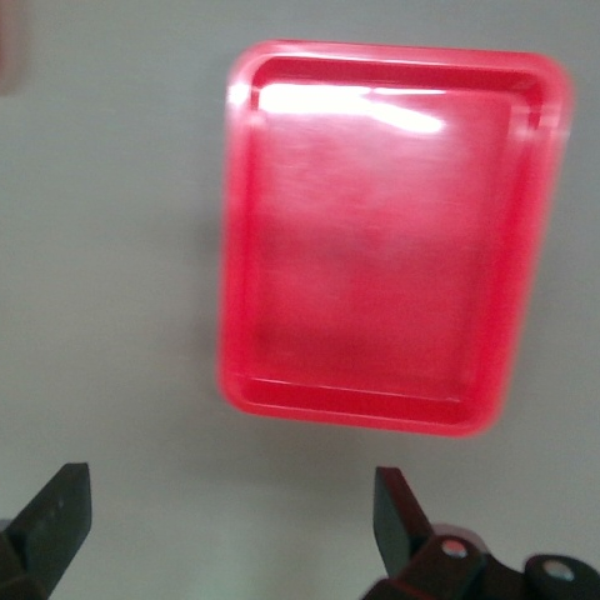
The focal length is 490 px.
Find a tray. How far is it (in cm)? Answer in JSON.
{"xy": [393, 239], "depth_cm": 44.2}
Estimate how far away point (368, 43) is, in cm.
40.0
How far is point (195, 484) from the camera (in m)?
0.543
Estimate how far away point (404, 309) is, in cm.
46.0
